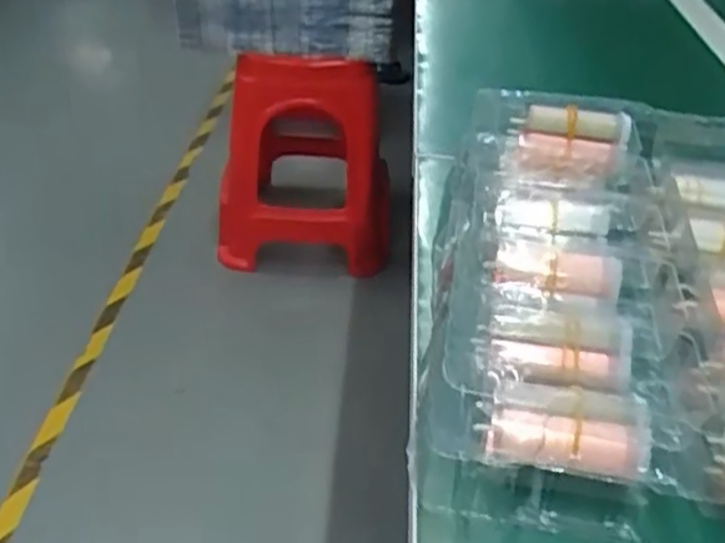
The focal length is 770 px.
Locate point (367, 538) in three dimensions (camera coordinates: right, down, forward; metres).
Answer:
(0.006, 0.340, 0.976)

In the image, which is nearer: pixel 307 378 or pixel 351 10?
pixel 351 10

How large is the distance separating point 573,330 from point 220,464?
2.648ft

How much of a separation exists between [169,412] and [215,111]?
0.495 metres

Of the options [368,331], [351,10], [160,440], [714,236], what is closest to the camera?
[714,236]

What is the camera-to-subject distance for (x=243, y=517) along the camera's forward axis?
1.021 m

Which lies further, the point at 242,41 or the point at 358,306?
the point at 358,306

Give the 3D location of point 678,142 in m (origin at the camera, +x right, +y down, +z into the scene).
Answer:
(0.189, -0.077, 0.457)

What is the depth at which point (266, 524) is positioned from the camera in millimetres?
1011

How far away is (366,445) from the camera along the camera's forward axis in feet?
3.558

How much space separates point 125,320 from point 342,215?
0.484 meters

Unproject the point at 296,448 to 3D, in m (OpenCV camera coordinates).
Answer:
(-0.095, 0.255, 1.104)

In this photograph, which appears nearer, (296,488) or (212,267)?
(296,488)

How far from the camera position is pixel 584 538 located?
297 mm

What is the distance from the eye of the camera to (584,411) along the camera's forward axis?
30.8cm

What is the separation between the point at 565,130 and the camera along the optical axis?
42.9cm

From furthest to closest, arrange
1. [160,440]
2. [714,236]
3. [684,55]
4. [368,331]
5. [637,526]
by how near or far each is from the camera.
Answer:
[368,331]
[160,440]
[684,55]
[714,236]
[637,526]

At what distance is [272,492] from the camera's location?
1.042m

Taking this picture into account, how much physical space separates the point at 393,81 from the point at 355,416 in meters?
0.550

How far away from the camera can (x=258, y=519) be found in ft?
3.342

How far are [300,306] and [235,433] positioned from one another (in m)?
0.249

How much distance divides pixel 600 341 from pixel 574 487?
0.069 metres

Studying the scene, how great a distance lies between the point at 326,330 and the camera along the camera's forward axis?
4.083 ft
